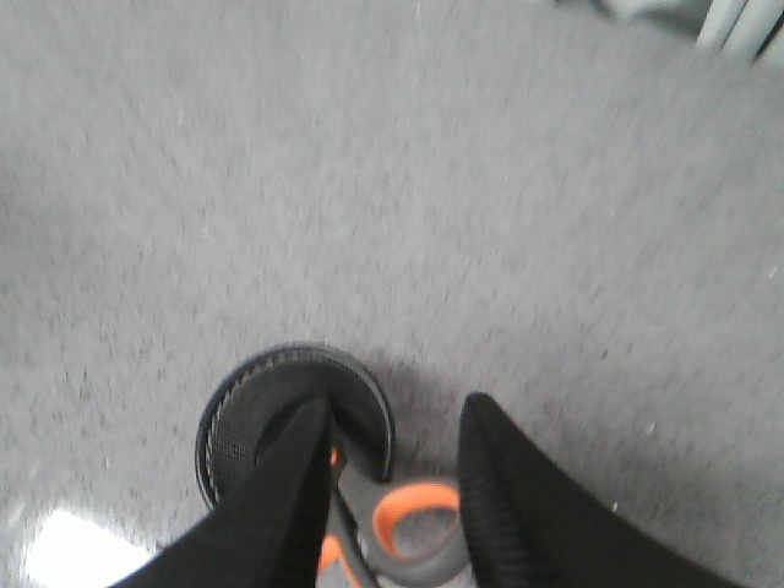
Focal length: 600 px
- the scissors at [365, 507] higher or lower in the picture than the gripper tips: lower
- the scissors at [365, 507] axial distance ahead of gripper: 0.088 metres
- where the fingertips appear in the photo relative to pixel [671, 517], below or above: above
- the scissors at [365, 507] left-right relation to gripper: left
